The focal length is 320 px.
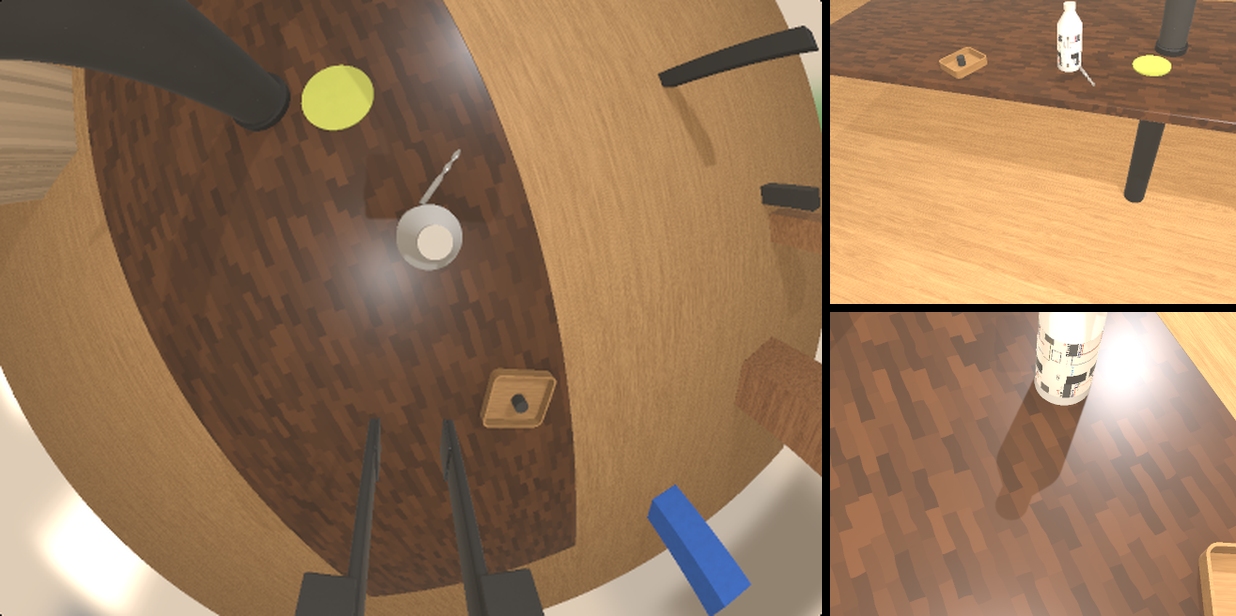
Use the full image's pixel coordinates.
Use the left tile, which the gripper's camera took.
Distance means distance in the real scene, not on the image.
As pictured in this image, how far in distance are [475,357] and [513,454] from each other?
238 millimetres

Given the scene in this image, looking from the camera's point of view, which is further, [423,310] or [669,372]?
[669,372]

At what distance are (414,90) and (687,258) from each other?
1619 mm

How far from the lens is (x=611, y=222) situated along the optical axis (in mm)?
1126

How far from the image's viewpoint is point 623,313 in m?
1.25

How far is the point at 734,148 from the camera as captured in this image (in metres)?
0.99

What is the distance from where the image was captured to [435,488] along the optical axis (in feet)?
1.89

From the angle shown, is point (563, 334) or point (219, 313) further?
point (563, 334)

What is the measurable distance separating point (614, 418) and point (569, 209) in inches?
45.87

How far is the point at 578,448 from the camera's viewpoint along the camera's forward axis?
1481 mm

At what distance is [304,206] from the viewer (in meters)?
0.41

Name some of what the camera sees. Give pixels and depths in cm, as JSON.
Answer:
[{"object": "tray", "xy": [511, 389], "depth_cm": 50.5}, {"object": "coaster", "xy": [337, 97], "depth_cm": 36.3}, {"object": "bottle", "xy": [429, 238], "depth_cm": 26.1}]

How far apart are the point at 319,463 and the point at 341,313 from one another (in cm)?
31.1

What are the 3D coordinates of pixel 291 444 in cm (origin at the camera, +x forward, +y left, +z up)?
(53.1, 22.3, -25.3)

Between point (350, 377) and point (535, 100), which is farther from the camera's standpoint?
point (535, 100)

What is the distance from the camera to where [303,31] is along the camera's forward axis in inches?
12.91

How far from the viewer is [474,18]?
2.846 ft

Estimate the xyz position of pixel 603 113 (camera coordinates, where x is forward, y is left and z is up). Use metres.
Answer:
(0.985, -0.807, 0.814)
